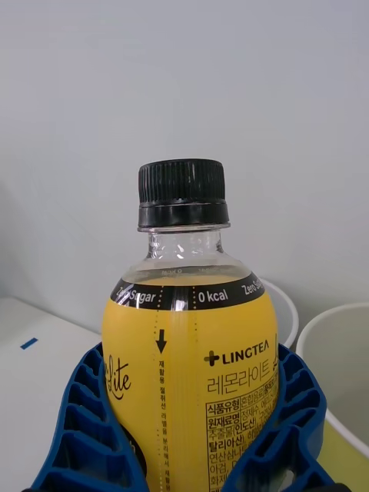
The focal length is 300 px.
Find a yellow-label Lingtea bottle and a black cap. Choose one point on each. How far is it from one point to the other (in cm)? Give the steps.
Yellow-label Lingtea bottle: at (191, 356), depth: about 8.3 cm
Black cap: at (178, 192), depth: about 9.9 cm
Offset across the image: about 4.8 cm
Depth offset = 9.9 - 8.3 = 1.6 cm
Straight-line distance = sqrt(offset across the image^2 + depth offset^2) = sqrt(4.8^2 + 1.6^2) = 5.1 cm
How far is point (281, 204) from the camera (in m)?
0.362
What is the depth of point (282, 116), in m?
0.328
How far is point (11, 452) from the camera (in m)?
0.408
